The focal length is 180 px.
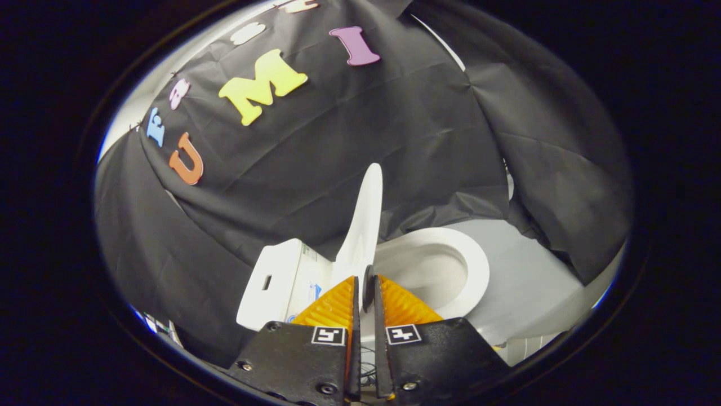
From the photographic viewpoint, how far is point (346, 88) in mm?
641

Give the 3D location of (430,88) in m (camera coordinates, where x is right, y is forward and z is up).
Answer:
(0.294, 0.615, 0.613)

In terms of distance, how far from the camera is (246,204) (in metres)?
0.949

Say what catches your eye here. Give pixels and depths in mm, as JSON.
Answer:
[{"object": "open bowl", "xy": [450, 247], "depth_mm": 473}]

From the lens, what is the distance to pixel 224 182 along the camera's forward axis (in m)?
0.825

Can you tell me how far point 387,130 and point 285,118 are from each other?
49.6 cm

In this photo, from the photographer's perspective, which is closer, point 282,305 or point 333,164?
point 282,305

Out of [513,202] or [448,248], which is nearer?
[448,248]

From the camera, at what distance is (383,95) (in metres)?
0.687

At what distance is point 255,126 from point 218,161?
13.38 inches

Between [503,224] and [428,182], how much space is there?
58.2 centimetres

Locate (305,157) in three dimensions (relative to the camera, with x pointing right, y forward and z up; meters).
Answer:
(-0.299, 0.840, 0.277)

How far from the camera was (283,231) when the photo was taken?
3.726 feet

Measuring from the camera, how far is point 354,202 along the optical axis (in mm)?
1068

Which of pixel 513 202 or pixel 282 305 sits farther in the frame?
pixel 513 202

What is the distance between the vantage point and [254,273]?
0.467 m

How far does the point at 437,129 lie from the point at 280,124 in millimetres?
769

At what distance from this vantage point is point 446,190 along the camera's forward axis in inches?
41.08
